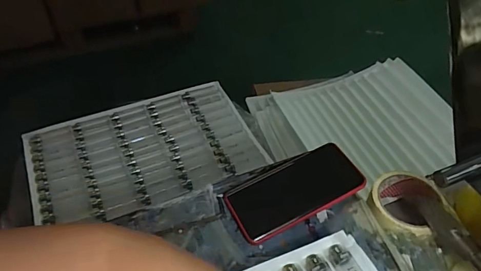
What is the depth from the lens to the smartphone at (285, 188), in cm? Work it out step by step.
Opposite edges: (235, 221), (351, 161)
Physical size parallel to the image plane ~ 16.1 cm
Size in the image = sqrt((351 - 235)**2 + (221 - 161)**2) = 131 px
Focal length ~ 390 px
Distance = focal length * physical size / size in the image = 390 * 16.1 / 131 = 47.9 cm
